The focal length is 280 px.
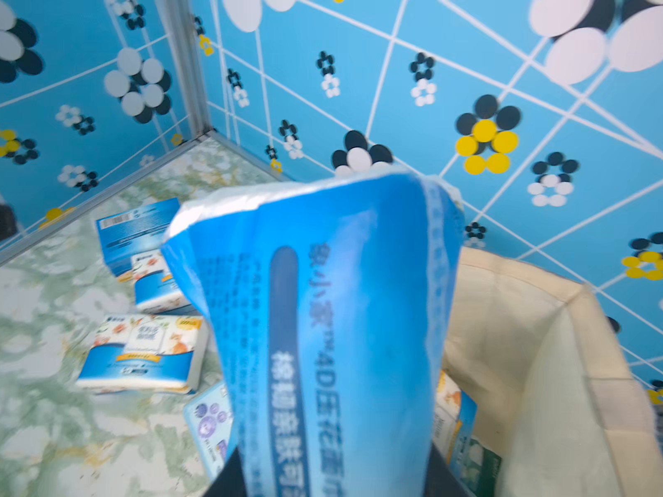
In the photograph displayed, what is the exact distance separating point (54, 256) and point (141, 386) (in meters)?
0.303

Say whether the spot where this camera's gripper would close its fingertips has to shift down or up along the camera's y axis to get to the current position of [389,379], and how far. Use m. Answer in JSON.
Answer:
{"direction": "up", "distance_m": 0.025}

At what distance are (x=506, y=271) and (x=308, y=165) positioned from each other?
46.1 cm

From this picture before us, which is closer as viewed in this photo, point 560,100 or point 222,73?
point 560,100

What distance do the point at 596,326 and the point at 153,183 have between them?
75.8 centimetres

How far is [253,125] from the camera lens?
0.670 metres

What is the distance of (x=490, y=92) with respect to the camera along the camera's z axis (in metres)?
0.402

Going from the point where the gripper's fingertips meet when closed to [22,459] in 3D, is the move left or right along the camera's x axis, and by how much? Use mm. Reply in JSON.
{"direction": "left", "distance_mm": 383}

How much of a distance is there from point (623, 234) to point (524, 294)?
0.745 ft

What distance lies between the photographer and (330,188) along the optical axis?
0.061 metres

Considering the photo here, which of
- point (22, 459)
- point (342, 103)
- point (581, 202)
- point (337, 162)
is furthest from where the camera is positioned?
point (337, 162)

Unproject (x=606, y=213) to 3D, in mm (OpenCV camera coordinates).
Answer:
(409, -49, 424)

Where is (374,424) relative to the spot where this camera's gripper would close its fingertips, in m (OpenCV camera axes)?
(0.010, -0.018, -0.042)

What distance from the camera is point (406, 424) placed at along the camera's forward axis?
56 millimetres

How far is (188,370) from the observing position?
1.237ft

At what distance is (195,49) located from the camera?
2.006ft

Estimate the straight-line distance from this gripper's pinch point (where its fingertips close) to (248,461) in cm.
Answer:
4.4

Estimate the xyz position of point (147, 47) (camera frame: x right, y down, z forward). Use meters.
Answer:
(-0.377, -0.383, 0.549)

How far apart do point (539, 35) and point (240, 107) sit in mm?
568

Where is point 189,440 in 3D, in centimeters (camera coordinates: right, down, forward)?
(-19.8, 24.9, 38.5)

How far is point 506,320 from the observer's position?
392 millimetres

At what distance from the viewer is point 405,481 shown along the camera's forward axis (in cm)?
5.6

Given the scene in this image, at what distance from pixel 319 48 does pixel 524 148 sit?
368 mm

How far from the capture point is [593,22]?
316 mm

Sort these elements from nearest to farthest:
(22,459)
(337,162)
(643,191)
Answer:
(22,459) → (643,191) → (337,162)

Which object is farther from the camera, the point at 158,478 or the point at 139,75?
the point at 139,75

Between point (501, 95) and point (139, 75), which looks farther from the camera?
point (139, 75)
